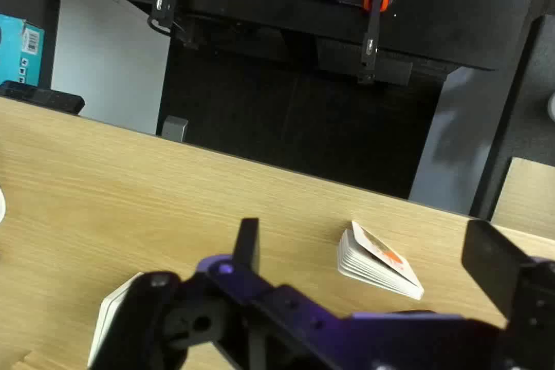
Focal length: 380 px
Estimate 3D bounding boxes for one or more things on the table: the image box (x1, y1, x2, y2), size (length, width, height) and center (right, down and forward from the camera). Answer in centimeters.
stack of cards: [338, 221, 424, 300], [10.1, 4.4, 10.4], [11.9, 8.9, 45.1] cm

